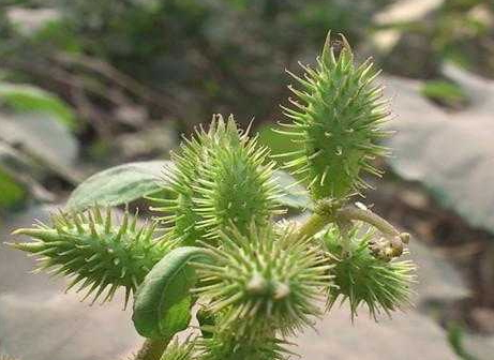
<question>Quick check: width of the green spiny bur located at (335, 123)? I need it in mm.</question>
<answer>Approximately 15 mm.</answer>
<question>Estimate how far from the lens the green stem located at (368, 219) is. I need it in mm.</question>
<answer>Approximately 208 mm.</answer>
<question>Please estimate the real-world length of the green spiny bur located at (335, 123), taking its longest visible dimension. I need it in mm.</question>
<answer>Approximately 24 mm.</answer>
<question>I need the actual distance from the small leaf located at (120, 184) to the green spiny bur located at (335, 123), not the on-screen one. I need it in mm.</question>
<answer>Approximately 51 mm.</answer>
